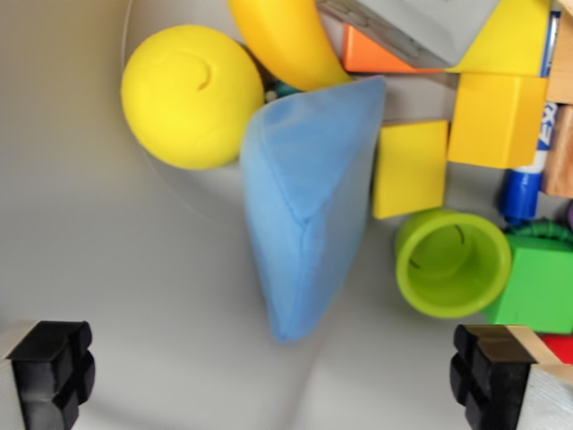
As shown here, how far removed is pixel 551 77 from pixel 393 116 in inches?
2.83

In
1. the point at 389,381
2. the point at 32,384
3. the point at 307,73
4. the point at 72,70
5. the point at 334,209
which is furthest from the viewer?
the point at 389,381

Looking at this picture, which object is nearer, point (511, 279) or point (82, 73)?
point (82, 73)

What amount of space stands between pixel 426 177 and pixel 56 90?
0.168 meters

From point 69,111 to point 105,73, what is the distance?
0.093 feet

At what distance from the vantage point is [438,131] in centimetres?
22.2

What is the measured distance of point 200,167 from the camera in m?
0.201

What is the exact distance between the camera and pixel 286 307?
0.562ft

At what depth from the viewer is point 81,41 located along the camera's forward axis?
18.0 centimetres

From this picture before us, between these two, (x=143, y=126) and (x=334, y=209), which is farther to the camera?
(x=143, y=126)

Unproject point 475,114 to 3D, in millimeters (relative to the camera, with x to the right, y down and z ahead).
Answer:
(84, -47, 209)

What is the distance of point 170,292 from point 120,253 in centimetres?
2.6

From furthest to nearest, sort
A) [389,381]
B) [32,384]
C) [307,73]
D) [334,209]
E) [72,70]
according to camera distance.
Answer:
[389,381], [307,73], [72,70], [334,209], [32,384]

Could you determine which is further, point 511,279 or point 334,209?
point 511,279

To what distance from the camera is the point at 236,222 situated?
24.2 cm

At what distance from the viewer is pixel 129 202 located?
0.204m

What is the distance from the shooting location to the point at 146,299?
0.188 metres

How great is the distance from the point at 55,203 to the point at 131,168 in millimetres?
43

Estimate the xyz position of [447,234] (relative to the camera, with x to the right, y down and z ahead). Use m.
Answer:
(0.086, 0.010, 0.252)

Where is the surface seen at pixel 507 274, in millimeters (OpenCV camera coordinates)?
(106, 29, 226)

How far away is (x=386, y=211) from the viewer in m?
0.226

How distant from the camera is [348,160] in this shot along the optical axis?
16.7 cm

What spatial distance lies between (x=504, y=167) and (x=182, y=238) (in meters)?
0.153
